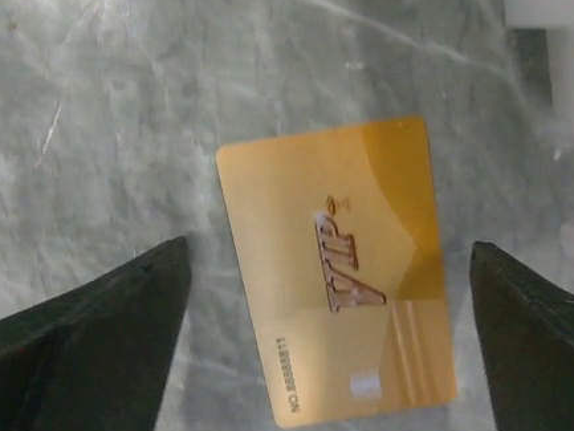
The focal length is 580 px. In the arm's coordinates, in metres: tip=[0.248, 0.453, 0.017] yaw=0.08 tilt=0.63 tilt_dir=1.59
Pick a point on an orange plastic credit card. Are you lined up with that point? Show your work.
Orange plastic credit card: at (328, 188)
Spot straight below the gripper: (326, 247)
Gap right in the picture ~ 0.001 m
Gap up in the picture ~ 0.016 m
Picture right, in the arm's axes = (cos(yaw), sin(yaw)) = (cos(0.08), sin(0.08)) = (0.997, 0.080)
Picture up, in the arm's axes = (-sin(yaw), cos(yaw)) = (-0.080, 0.997)
Move = gap right * picture right + gap up * picture up = 0.001 * (0.997, 0.080) + 0.016 * (-0.080, 0.997) = (0.000, 0.016) m
New position = tip + move = (0.248, 0.453) + (0.000, 0.016) = (0.248, 0.469) m
Distance to move = sqrt(0.000**2 + 0.016**2) = 0.016 m
Lined up (within 0.02 m)? 0.016 < 0.02, so yes
